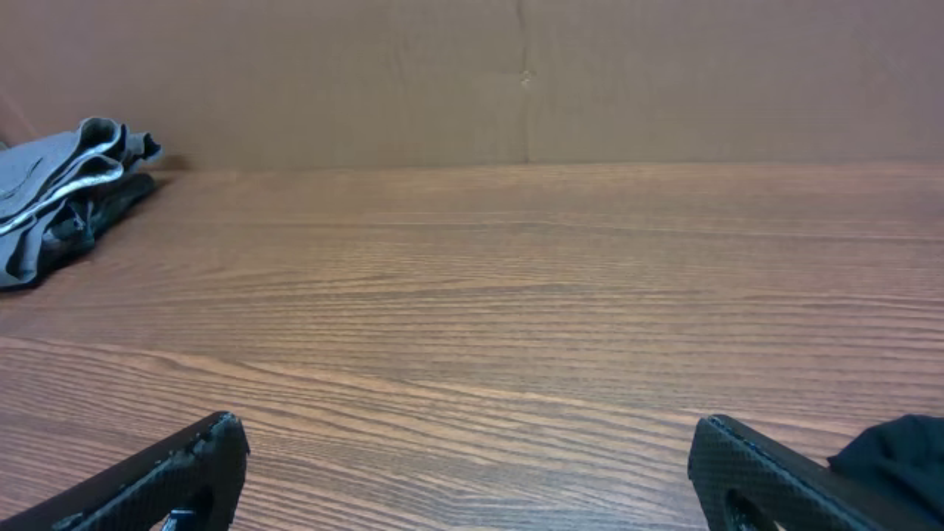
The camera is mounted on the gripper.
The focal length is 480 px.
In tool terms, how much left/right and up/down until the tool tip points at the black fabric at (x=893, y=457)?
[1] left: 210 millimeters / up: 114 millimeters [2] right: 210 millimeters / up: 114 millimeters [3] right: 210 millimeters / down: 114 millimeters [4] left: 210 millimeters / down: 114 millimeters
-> [3]
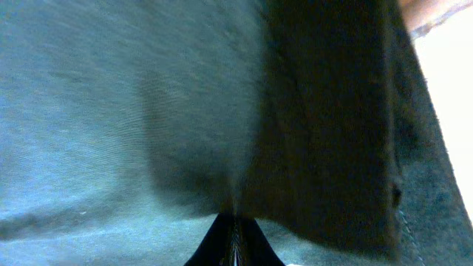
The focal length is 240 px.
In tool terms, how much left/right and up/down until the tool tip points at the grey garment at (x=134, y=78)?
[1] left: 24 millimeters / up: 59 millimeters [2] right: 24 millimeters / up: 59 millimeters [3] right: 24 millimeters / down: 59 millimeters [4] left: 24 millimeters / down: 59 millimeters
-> [1]
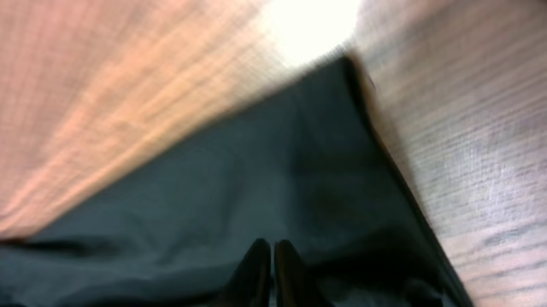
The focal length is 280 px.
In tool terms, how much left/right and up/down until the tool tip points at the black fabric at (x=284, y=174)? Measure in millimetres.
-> right: 6 millimeters / up: 3 millimeters
